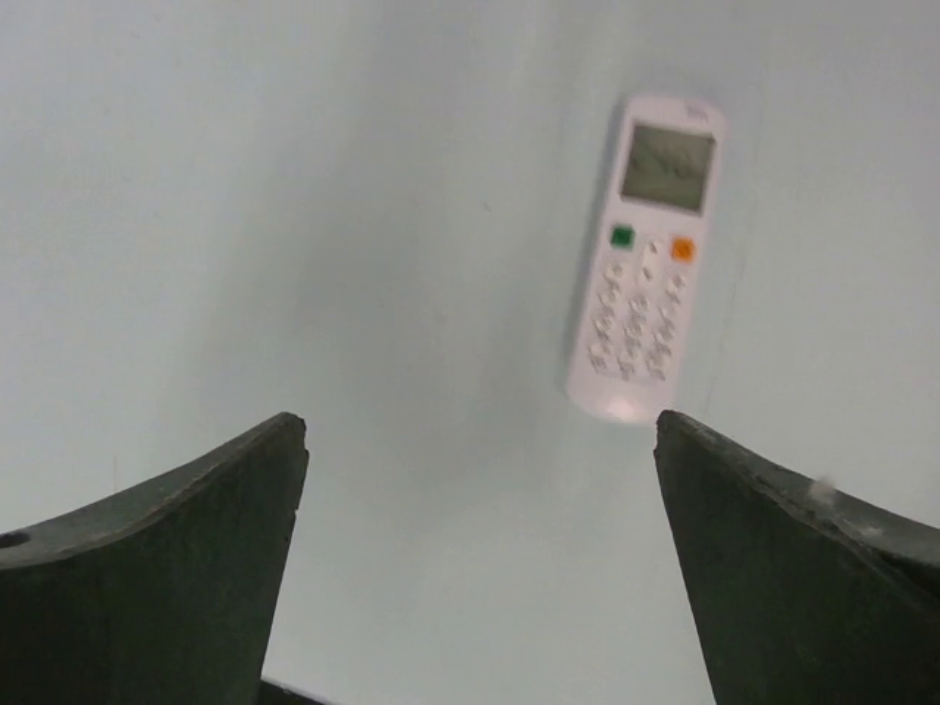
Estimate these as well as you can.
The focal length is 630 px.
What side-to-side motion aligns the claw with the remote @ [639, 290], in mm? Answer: right by 73
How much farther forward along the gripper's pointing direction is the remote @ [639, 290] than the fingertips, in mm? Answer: 126
